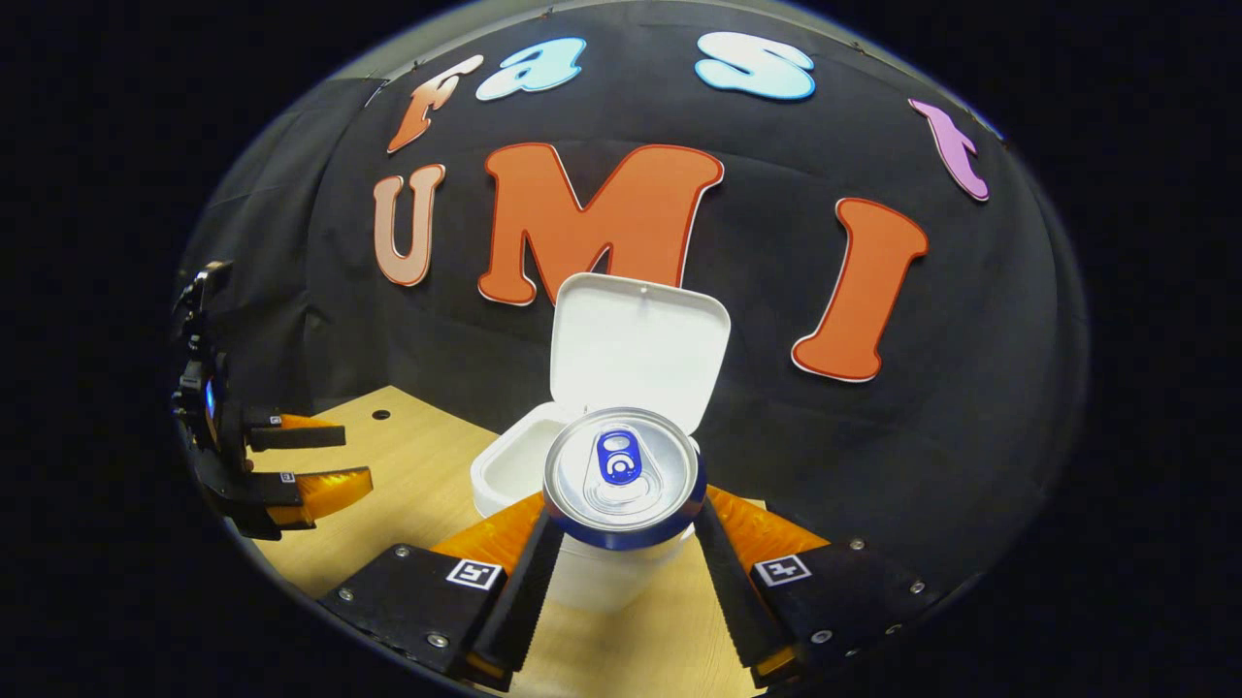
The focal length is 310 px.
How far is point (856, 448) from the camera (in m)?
0.418
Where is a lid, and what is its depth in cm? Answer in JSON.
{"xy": [640, 331], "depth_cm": 32.6}
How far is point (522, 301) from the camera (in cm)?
46.7
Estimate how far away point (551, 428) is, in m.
0.366
